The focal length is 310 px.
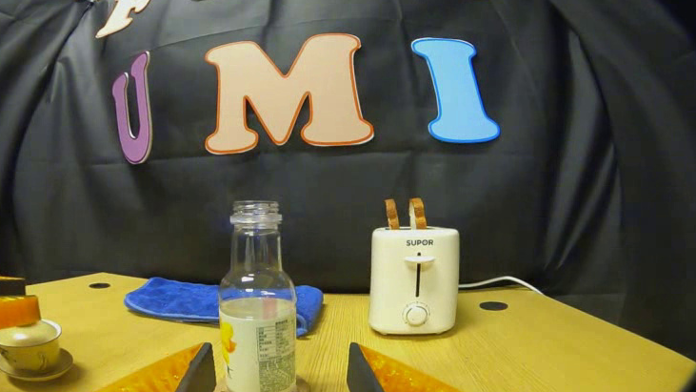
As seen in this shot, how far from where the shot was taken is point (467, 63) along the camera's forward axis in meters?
0.572

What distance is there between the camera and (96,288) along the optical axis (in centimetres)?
49.1

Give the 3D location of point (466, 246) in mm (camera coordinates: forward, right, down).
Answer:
(571, 240, 108)

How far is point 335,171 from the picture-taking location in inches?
23.55

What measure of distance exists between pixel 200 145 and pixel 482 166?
2.000 ft

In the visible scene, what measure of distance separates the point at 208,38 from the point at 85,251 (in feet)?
2.661

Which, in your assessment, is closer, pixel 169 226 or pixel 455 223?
pixel 455 223

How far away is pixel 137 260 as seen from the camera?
64.9cm

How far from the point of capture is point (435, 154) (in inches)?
22.76

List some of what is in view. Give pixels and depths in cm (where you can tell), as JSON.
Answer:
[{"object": "white toaster", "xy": [414, 281], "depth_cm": 35.8}, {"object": "bottle", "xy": [257, 334], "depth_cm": 17.3}, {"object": "wooden table", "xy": [538, 362]}, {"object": "teacup", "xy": [29, 346]}]

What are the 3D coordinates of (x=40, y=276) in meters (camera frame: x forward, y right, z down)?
(0.565, -0.977, 0.277)

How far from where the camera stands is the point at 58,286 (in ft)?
1.465

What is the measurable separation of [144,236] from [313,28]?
0.722 meters

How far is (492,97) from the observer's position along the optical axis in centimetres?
56.3

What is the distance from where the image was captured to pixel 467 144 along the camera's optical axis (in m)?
0.570

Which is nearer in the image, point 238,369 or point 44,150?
point 238,369

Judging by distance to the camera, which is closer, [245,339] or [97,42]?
[245,339]

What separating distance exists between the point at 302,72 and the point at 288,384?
631 mm
